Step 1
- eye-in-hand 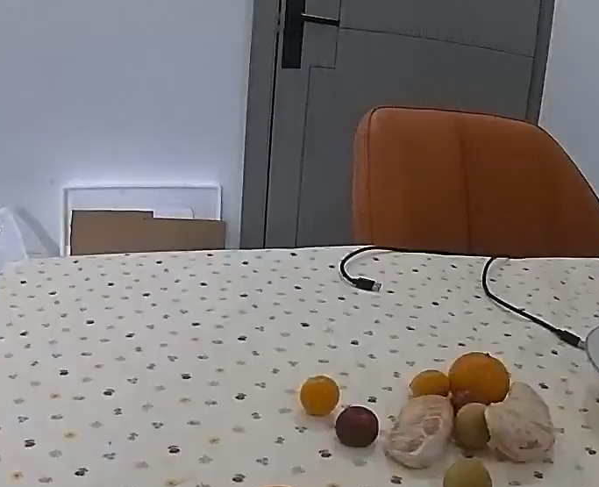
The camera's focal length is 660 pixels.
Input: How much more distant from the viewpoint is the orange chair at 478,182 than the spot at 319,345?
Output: approximately 43.7 cm
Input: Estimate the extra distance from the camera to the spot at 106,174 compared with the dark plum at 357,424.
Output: approximately 146.6 cm
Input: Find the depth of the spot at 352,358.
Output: approximately 48.7 cm
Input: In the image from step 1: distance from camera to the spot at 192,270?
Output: approximately 64.9 cm
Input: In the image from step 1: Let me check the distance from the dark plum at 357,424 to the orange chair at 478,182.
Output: approximately 64.3 cm
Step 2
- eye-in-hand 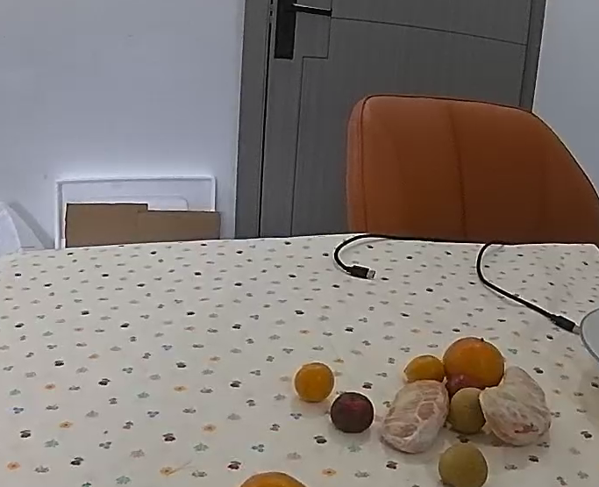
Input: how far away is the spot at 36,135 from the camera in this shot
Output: approximately 177.5 cm
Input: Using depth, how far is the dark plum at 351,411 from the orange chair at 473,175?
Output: approximately 64.2 cm
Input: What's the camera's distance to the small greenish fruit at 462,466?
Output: approximately 32.6 cm
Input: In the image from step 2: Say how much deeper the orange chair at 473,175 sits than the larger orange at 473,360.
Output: approximately 52.1 cm
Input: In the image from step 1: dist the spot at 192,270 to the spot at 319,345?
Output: approximately 19.7 cm
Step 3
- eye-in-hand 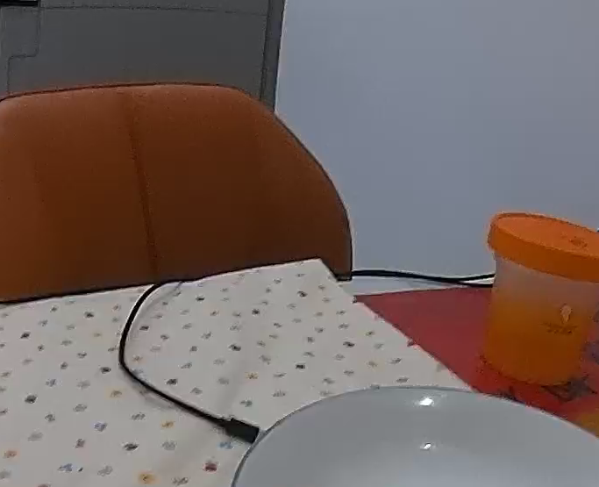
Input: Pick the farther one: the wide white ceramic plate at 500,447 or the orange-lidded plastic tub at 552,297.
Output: the orange-lidded plastic tub
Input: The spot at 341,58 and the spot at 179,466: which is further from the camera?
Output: the spot at 341,58
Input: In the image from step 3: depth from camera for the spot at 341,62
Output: approximately 151.5 cm
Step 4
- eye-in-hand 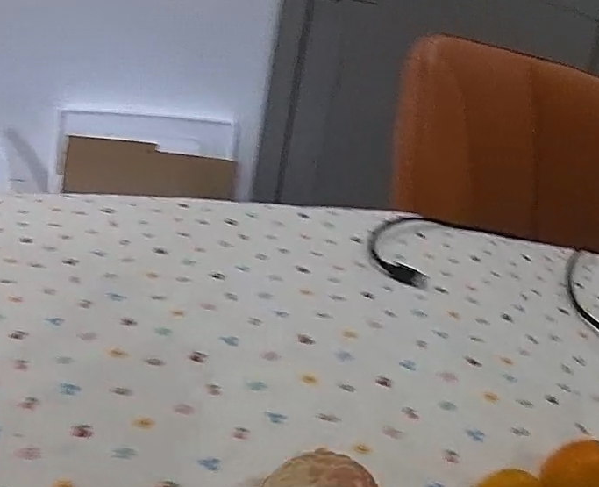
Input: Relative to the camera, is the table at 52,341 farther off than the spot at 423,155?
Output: no
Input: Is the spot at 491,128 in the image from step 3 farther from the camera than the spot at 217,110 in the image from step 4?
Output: no
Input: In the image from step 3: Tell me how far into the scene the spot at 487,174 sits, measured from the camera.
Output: approximately 112.7 cm
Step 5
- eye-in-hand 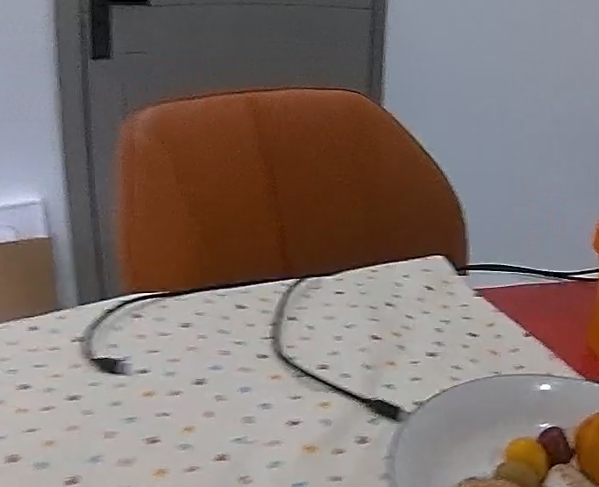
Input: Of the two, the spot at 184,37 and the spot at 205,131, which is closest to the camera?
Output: the spot at 205,131
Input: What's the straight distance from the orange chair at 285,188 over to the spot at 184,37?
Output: approximately 101.2 cm
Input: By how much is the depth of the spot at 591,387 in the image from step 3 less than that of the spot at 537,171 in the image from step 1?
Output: 50.1 cm
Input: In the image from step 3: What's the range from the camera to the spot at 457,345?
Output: approximately 49.6 cm
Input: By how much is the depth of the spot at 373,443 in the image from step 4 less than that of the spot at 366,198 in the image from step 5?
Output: 56.2 cm
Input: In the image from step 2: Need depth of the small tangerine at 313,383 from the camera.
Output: approximately 40.6 cm
